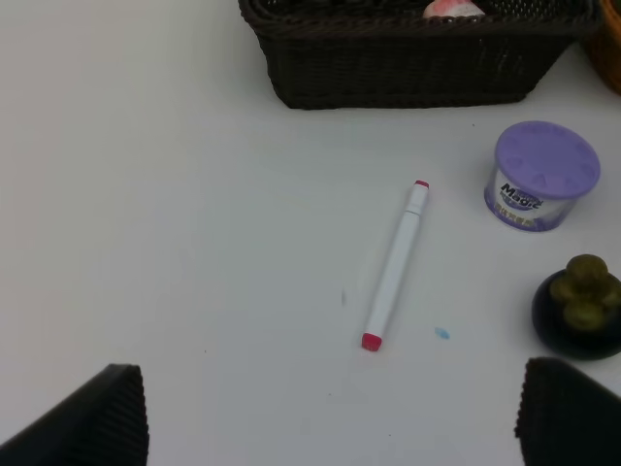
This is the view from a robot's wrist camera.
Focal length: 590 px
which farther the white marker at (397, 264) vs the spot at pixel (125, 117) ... the spot at pixel (125, 117)
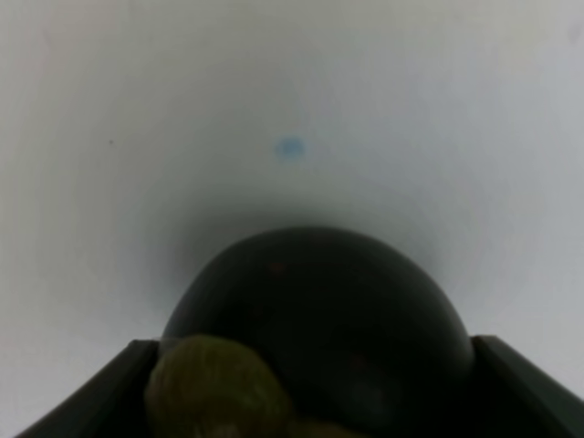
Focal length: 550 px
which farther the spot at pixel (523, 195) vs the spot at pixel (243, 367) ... the spot at pixel (523, 195)
